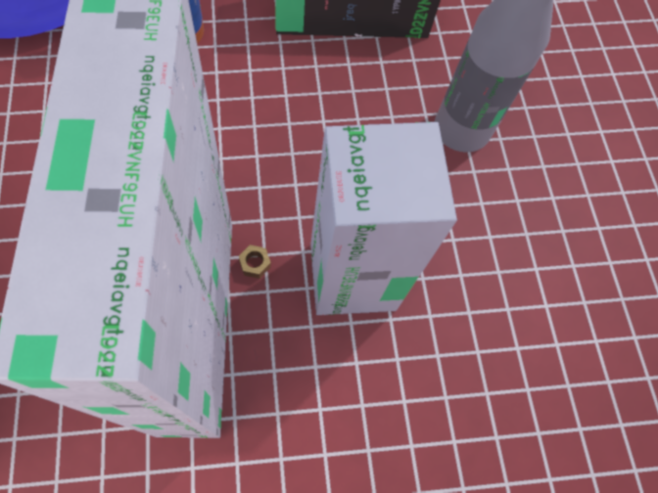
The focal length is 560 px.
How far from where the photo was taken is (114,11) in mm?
258

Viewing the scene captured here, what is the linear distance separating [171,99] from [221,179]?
0.197 meters

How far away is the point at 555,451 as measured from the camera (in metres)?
0.479

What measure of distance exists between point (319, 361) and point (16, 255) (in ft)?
1.045

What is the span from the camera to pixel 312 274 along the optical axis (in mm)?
522

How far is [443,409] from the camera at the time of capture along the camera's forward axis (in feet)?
1.590

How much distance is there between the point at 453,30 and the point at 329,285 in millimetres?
376

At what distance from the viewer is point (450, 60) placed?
24.83 inches

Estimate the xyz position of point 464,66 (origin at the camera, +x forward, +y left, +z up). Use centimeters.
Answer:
(50.0, -11.7, 15.7)

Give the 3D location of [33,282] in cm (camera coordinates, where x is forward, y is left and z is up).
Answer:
(20.6, 11.1, -1.3)

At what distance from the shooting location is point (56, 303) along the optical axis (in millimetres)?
203

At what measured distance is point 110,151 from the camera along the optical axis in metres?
0.229

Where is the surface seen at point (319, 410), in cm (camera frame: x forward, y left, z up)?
(47.6, 0.8, -13.8)

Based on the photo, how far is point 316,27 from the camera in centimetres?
61.9

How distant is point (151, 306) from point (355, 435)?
0.303m

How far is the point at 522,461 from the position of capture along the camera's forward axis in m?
0.474

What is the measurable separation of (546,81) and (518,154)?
0.336 ft
